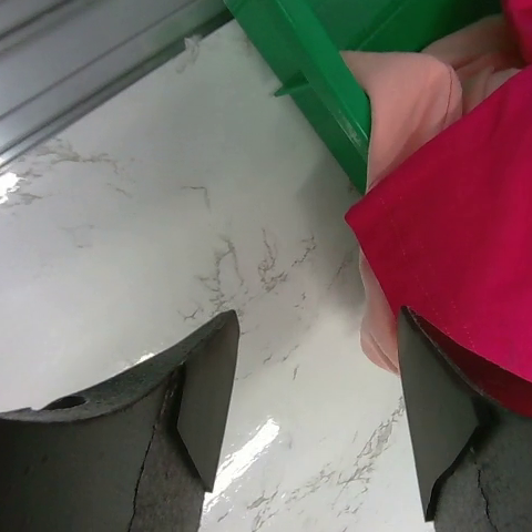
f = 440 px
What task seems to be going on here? The gripper seems to be handling pieces of cloth at a green container.
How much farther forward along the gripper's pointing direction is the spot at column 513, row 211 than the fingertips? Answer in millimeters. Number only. 41
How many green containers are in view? There is one green container.
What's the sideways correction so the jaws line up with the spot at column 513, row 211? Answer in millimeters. right: 76
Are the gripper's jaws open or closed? They are open.
